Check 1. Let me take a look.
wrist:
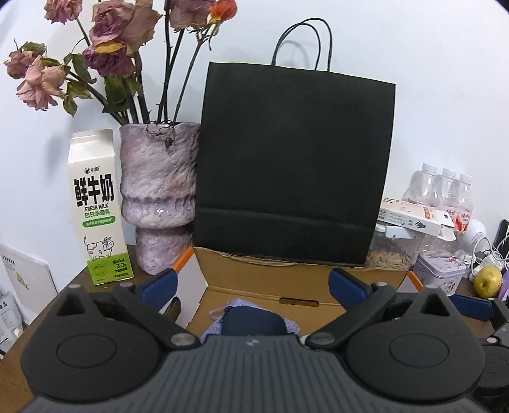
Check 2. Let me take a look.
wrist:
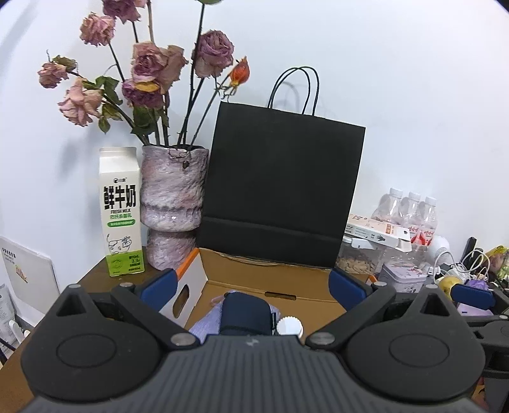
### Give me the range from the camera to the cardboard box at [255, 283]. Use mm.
418 millimeters

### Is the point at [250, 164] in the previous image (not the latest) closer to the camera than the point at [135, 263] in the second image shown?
yes

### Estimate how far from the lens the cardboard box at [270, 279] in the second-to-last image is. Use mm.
323 millimeters

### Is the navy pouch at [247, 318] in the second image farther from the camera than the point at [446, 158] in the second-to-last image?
no

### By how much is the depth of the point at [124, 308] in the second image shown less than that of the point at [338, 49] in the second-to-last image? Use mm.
252 millimeters

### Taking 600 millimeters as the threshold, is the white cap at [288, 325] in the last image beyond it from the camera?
no

